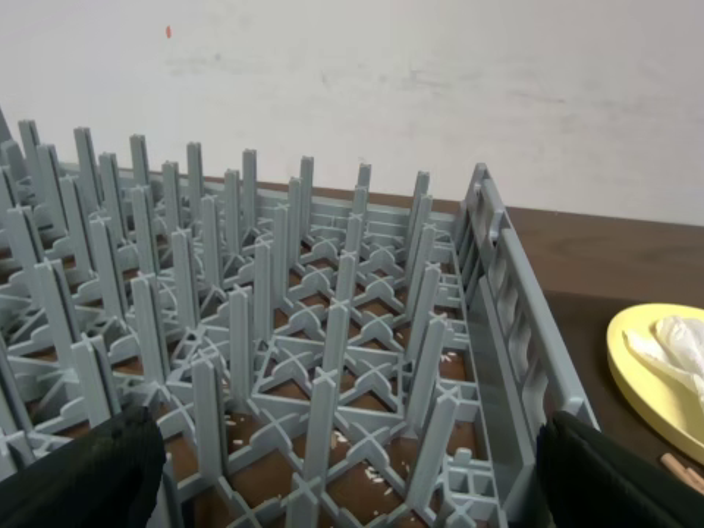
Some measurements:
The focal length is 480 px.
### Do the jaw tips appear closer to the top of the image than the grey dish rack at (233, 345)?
No.

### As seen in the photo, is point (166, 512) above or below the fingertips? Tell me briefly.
Point (166, 512) appears below the fingertips in the photo.

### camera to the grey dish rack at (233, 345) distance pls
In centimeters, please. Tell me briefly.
It's about 27 cm away.

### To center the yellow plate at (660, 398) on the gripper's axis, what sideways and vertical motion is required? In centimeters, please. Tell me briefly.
Move 23 cm right and 17 cm down.

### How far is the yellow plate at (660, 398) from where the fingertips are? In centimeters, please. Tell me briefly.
It's 34 cm.

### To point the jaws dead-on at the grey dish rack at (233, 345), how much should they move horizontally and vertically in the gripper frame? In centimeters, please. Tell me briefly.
Move 6 cm left and 9 cm down.

